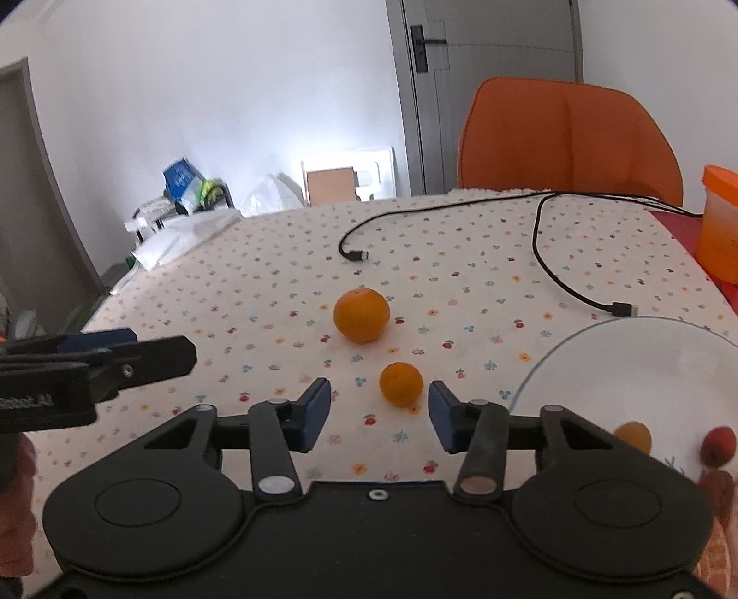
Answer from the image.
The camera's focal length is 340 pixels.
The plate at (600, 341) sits 163mm from the camera.
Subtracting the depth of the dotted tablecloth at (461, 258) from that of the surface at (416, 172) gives 1261mm.
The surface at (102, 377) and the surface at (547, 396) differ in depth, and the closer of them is the surface at (102, 377).
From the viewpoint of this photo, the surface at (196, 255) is 409mm away.
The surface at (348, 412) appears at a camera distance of 197mm.
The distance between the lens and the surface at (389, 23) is 1132mm.
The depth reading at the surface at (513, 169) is 547mm.
